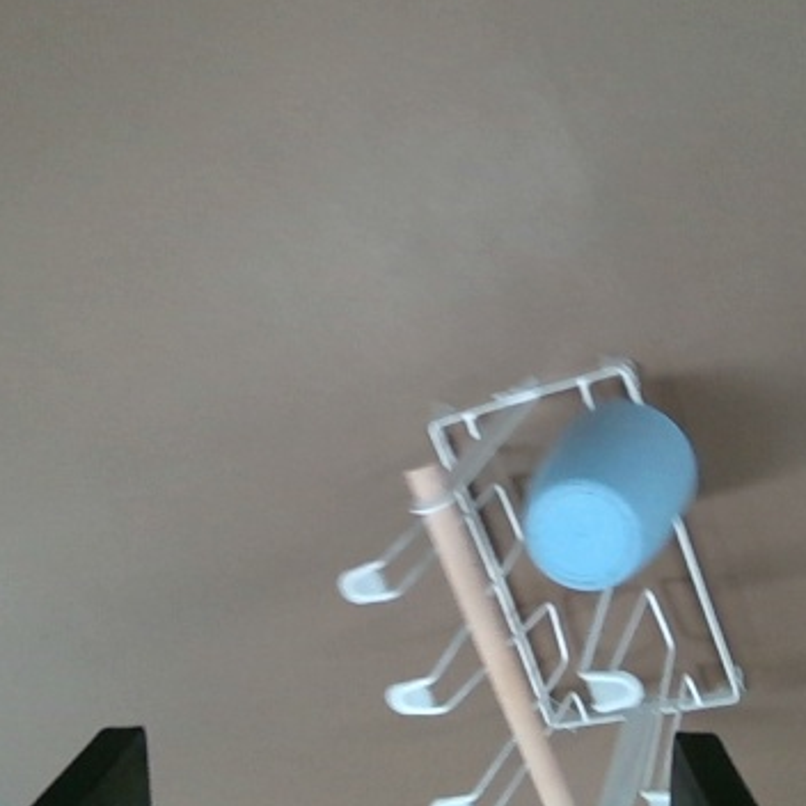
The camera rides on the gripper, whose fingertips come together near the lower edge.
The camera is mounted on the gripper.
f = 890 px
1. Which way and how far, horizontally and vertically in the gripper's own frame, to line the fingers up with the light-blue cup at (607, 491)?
Move 72 millimeters to the right and 25 millimeters up.
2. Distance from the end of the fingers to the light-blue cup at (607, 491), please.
It's 235 millimeters.
